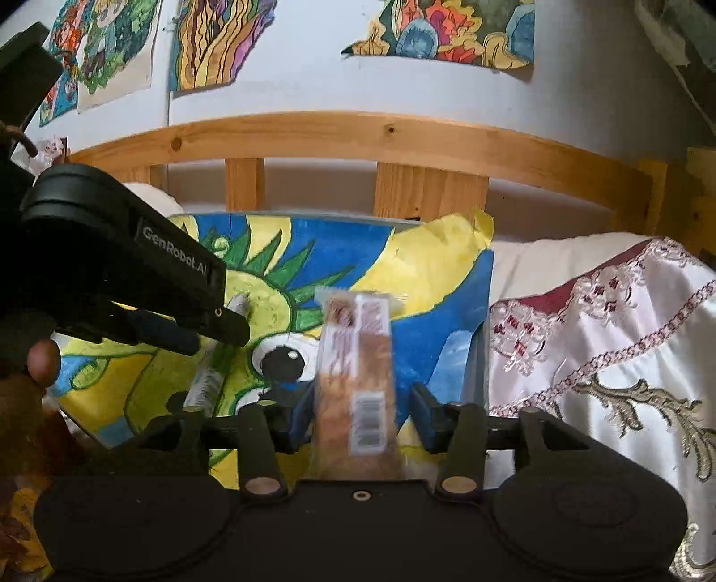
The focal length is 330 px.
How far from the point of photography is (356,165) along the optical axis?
13.72 inches

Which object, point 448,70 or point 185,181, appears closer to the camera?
point 448,70

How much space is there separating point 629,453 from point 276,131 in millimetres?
410

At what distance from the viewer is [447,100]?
0.338 metres

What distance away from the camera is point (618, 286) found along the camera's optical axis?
0.171 metres

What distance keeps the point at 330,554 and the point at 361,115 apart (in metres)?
0.356

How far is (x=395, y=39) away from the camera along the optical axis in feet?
1.029

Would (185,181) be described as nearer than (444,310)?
No

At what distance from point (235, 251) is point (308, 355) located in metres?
0.163

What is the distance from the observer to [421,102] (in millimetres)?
347

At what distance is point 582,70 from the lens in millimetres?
269

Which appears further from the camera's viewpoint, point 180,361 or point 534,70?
point 534,70

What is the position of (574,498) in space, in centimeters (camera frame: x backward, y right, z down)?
(-4.5, 3.9, 3.5)

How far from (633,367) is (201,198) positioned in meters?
0.483

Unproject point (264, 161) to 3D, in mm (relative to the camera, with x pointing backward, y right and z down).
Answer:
(-363, -117, -177)

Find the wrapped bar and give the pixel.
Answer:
[356, 371]

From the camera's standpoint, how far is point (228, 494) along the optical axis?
0.050 m

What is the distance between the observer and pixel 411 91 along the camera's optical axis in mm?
343
